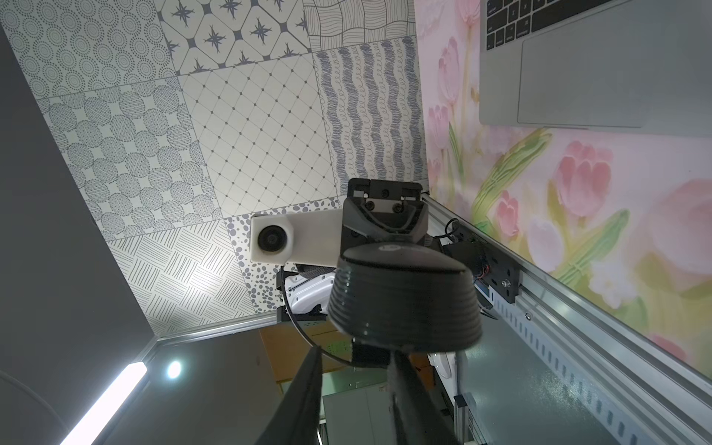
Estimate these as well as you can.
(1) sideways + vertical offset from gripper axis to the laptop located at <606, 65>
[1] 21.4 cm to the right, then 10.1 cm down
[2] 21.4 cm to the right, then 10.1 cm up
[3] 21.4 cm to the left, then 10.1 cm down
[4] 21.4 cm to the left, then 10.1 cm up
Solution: 2
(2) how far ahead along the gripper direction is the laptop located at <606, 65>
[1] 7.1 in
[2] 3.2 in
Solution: 1
